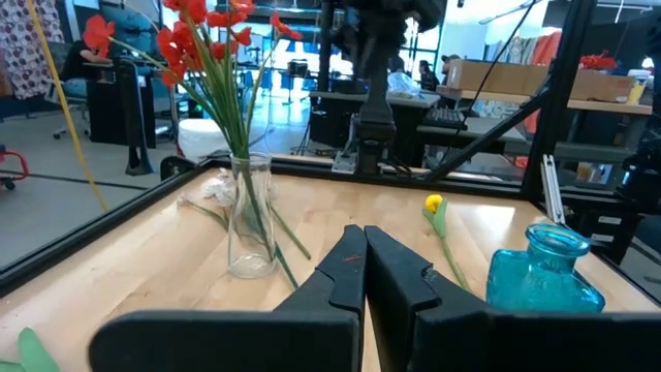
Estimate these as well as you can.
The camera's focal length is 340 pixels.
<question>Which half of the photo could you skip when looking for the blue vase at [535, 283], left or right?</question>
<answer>Left</answer>
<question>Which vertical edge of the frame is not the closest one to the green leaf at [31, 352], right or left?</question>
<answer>Right</answer>
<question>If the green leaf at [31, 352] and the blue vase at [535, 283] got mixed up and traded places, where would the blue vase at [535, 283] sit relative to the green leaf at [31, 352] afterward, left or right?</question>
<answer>Left</answer>
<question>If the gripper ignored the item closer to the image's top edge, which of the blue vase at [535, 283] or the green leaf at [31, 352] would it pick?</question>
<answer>The green leaf</answer>
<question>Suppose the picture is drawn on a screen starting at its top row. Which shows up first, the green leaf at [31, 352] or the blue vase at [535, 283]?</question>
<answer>The blue vase</answer>
